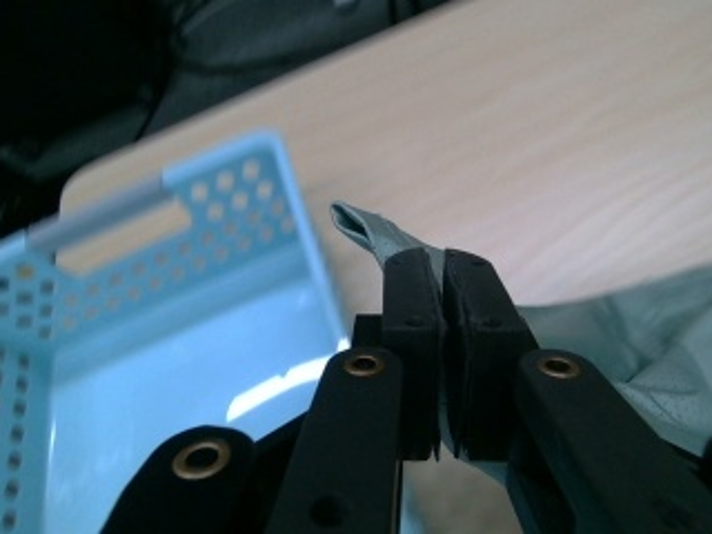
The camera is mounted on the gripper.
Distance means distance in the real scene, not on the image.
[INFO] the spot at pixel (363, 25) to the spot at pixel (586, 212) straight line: 142 cm
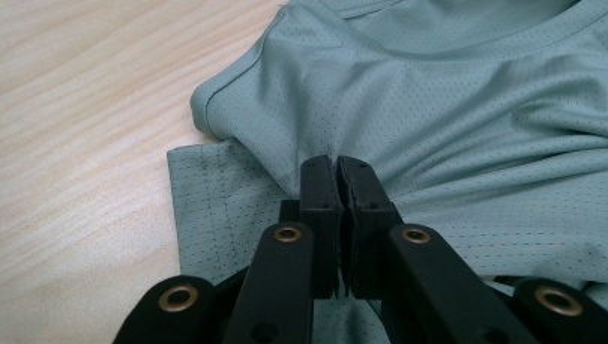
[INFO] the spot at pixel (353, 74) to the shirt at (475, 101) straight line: 6 cm
